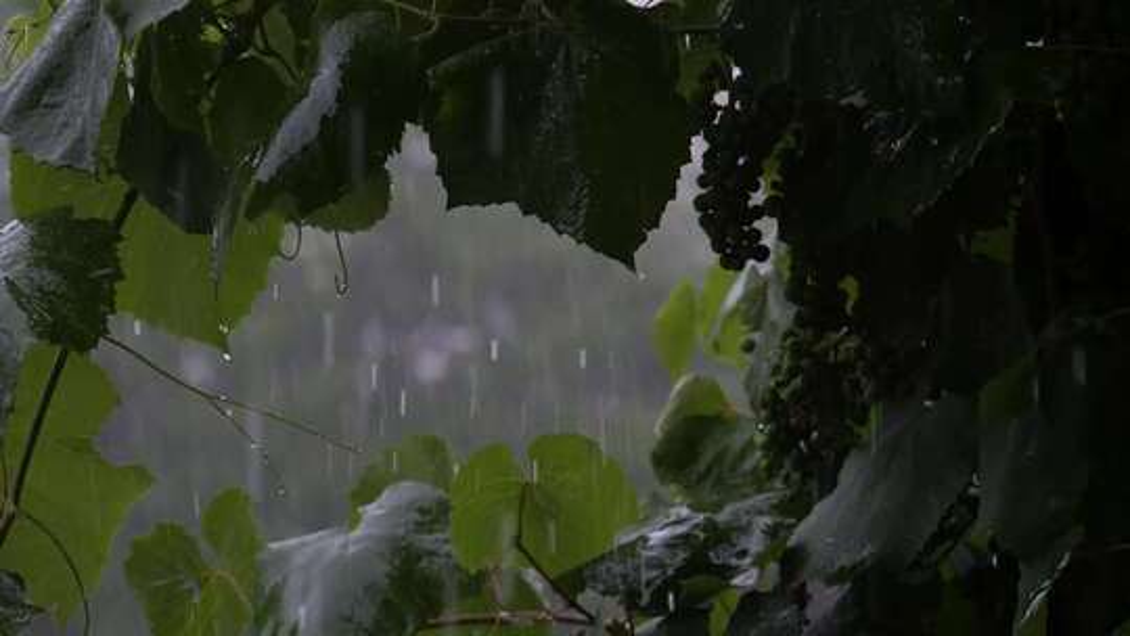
Distance of the broad green leaf seen at column 342, row 120 from the lens, in m? No need to be exact. Number only.
Answer:
1.5
does the spot at column 699, row 534 sit further than 1 m away from the lens
(Y/N)
Answer:
Y.
From where the camera sits, does the green foliage seen at column 540, row 505 lie nearer than the hanging grape bunch seen at column 737, row 162? (Y/N)
Answer:
N.
Is the thin twig seen at column 227, row 400 or is the spot at column 668, row 452 the farther one from the camera?
Answer:
spot at column 668, row 452
Can you tell how far the spot at column 852, row 9 is from the camera, in m? No need to be exact. Number only.
Answer:
1.5
What's the camera depth reading for the spot at column 1114, row 310, in m? No need to be exact. Number only.
Answer:
1.6
Checking: how far is the green foliage seen at column 540, row 505 from the hanging grape bunch seen at column 737, row 162, in m? No need to be exact. Number only.
Answer:
0.4
